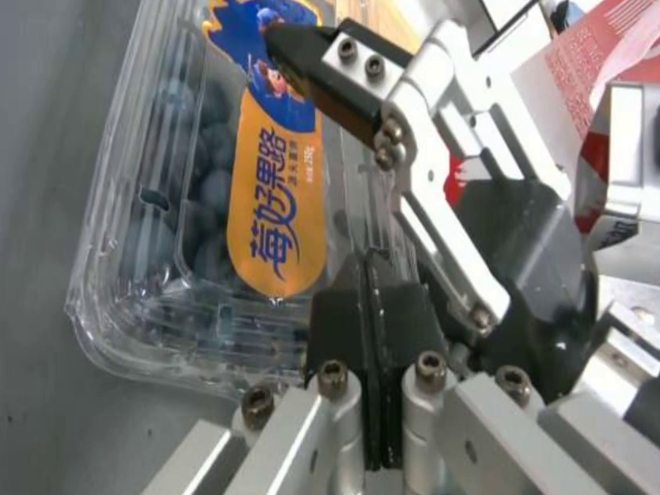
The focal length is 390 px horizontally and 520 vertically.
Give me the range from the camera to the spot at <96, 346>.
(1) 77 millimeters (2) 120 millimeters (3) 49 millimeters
2
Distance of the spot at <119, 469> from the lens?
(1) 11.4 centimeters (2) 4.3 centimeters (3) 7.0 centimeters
1
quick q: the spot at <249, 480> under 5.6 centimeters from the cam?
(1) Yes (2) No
2
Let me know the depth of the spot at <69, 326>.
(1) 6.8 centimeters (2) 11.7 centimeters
2
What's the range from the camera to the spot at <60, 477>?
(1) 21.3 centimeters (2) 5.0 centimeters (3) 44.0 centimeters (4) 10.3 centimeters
4
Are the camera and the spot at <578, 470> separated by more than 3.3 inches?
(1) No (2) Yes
1
